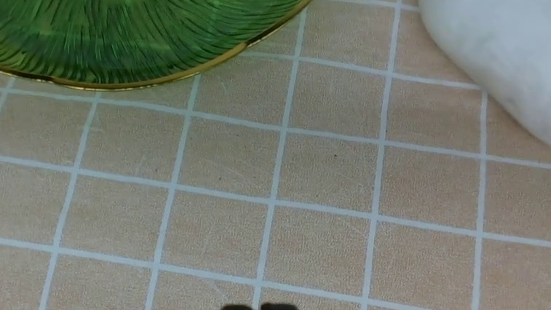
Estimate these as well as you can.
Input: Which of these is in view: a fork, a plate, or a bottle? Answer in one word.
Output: Plate
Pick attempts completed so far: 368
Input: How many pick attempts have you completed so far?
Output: 368 pick attempts
Input: Depth reading at the spot @ column 534, row 46?
Output: 31.9 centimeters
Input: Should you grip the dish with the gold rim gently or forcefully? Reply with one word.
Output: Gently
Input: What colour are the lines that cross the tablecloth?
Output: The lines on the tablecloth are white.
